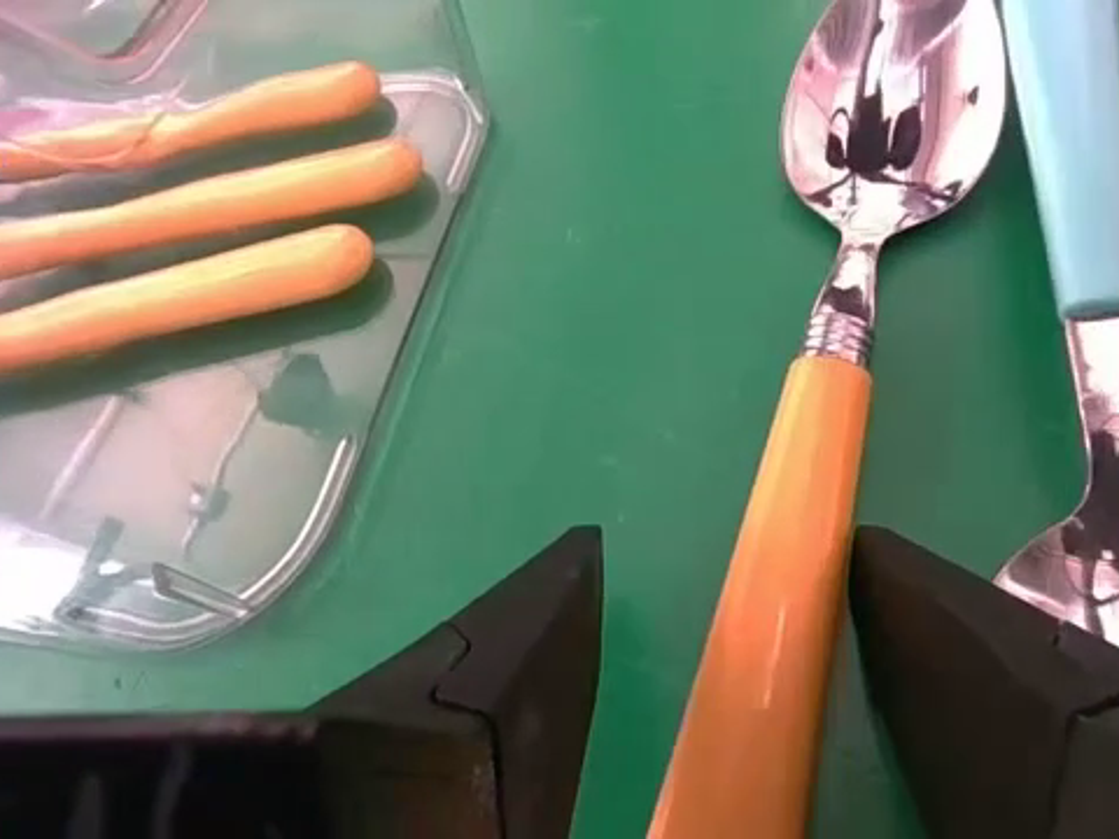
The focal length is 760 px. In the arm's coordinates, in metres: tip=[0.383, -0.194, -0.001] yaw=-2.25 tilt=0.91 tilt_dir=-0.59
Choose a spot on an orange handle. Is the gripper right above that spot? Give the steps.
Orange handle: pixel (784, 560)
Going straight down, the gripper lands at: (731, 558)
Offset right in the image ≈ 0.007 m
Offset up in the image ≈ -0.004 m
Image right, in the arm's axes = (cos(yaw), sin(yaw)) = (cos(-2.25), sin(-2.25)) = (-0.628, -0.778)
Image up, in the arm's axes = (-sin(yaw), cos(yaw)) = (0.778, -0.628)
Move = offset right × image right + offset up × image up = 0.007 × (-0.628, -0.778) + (-0.004) × (0.778, -0.628) = (-0.008, -0.003) m
Target = tip + move = (0.383, -0.194) + (-0.008, -0.003) = (0.375, -0.197) m
Distance to move = √((-0.008)² + (-0.003)²) = 0.009 m
Lined up (within 0.02 m)? 0.009 < 0.02, so yes
